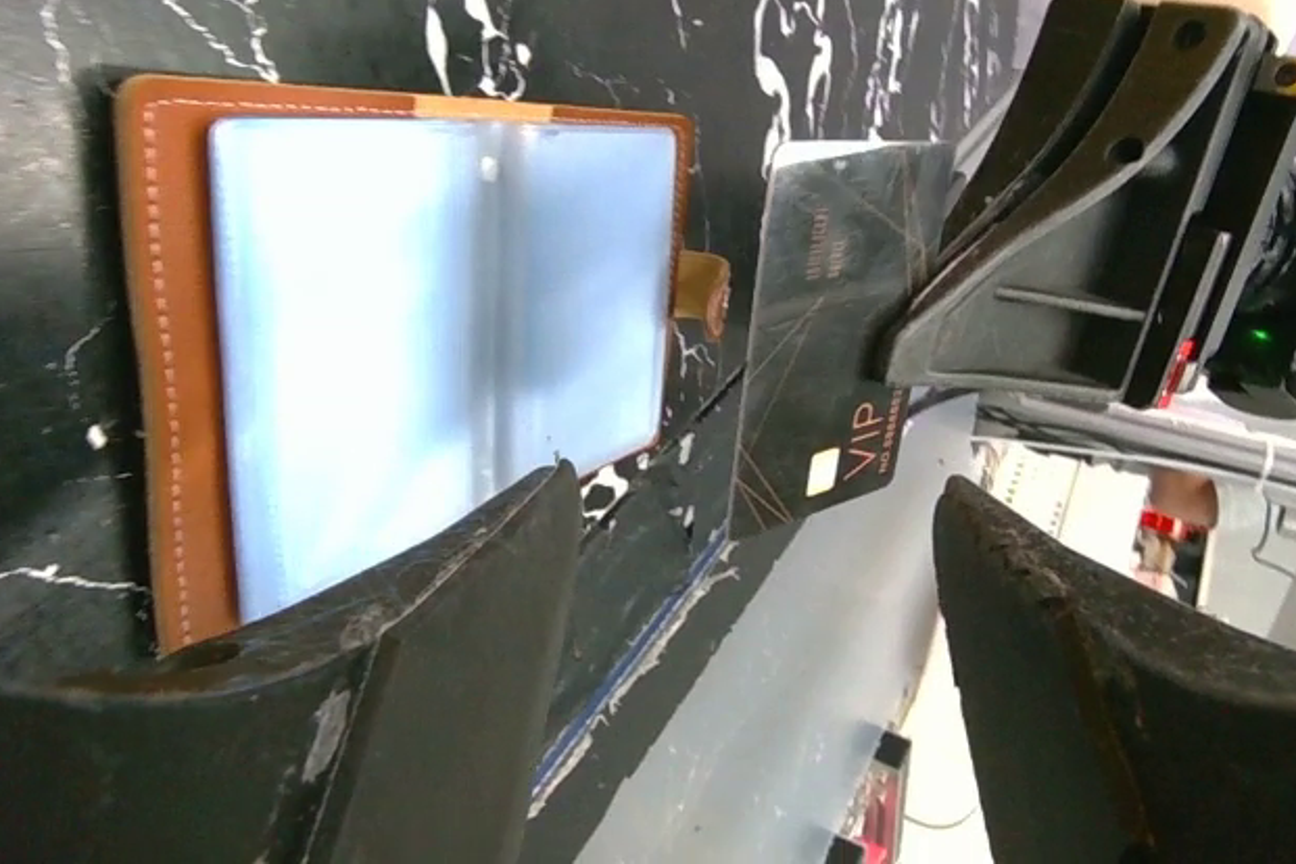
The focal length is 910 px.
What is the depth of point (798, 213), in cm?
17.2
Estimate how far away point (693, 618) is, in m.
0.372
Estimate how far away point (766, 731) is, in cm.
49.3
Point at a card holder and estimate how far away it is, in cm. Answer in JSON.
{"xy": [168, 107], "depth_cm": 13.7}
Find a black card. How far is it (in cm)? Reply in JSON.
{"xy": [854, 195], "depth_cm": 18.0}
